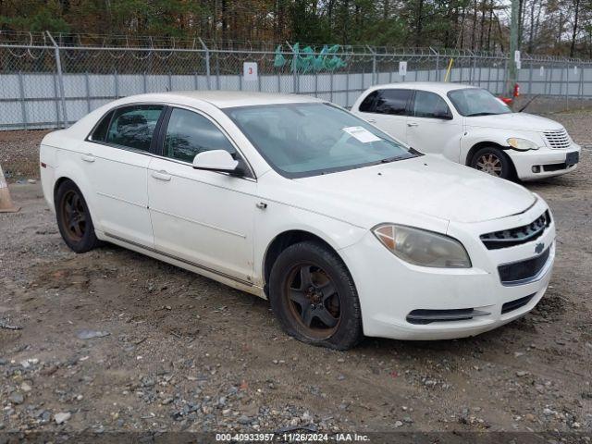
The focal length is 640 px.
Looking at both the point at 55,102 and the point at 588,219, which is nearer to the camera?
the point at 588,219

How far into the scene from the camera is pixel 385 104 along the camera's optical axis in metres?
10.9

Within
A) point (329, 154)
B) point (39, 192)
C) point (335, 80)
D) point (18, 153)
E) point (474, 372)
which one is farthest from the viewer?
point (335, 80)

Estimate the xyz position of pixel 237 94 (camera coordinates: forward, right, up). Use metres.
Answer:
(5.32, -0.49, 1.06)

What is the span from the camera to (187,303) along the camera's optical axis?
4.86m

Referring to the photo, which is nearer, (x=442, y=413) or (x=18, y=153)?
(x=442, y=413)

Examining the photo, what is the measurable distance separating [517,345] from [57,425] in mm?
2798

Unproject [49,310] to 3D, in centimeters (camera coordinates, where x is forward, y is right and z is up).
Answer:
(475, -184, -66)

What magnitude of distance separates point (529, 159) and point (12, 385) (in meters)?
7.81

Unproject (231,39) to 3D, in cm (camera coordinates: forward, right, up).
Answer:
(3116, -315, 896)

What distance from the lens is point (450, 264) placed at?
11.7 feet

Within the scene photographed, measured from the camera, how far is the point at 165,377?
373 cm

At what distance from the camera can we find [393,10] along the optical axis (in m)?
44.9

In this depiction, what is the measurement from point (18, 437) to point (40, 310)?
68.0 inches

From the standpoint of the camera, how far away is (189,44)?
2609 centimetres

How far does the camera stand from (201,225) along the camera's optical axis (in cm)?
461

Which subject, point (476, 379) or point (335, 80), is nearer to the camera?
point (476, 379)

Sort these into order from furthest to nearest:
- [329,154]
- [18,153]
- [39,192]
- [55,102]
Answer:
[55,102] → [18,153] → [39,192] → [329,154]

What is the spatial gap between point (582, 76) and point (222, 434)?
33.4 m

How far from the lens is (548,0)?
59.5 metres

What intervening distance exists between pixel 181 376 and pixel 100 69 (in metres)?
14.8

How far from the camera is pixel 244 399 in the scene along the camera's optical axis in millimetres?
3494

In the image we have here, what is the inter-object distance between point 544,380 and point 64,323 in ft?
10.5
